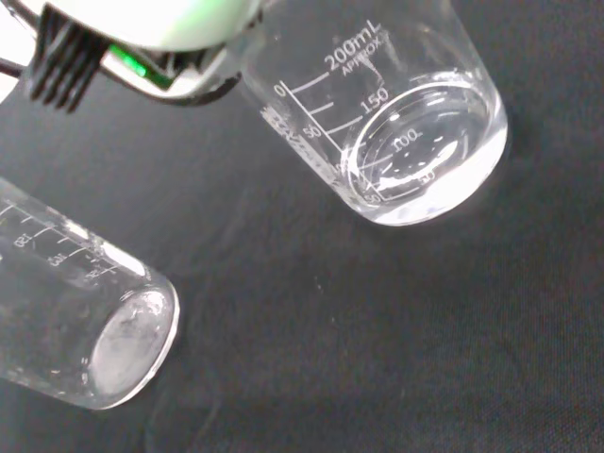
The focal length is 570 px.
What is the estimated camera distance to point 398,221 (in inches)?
7.57

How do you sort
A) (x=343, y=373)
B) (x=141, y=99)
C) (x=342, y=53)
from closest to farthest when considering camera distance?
(x=342, y=53)
(x=343, y=373)
(x=141, y=99)

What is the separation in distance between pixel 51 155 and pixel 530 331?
417 millimetres

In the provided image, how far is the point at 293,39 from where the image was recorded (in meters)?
0.140

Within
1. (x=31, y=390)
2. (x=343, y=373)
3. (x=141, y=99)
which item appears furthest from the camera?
(x=141, y=99)

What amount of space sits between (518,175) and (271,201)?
10.8 cm

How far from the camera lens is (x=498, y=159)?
0.617ft

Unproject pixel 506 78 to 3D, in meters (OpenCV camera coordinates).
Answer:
(0.072, -0.053, 0.208)

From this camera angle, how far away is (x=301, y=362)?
19.1 centimetres

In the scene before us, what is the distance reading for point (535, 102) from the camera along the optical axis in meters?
0.194

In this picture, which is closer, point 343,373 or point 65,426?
point 343,373

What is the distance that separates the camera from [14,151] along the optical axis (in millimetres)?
532

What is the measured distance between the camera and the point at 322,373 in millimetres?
184

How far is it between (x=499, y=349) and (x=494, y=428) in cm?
2.1

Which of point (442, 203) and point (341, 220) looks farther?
point (341, 220)

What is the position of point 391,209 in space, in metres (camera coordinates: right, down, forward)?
(0.028, -0.006, 0.188)

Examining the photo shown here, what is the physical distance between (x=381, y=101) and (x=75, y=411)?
190 millimetres

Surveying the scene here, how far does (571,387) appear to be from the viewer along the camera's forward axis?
5.43 inches

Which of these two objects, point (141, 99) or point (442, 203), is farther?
point (141, 99)

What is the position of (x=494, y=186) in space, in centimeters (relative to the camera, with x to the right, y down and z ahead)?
(6.0, -1.3, 18.4)

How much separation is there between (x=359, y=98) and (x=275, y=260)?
9.1 cm

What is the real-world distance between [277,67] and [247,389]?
0.110 m

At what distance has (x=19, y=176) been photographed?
484mm
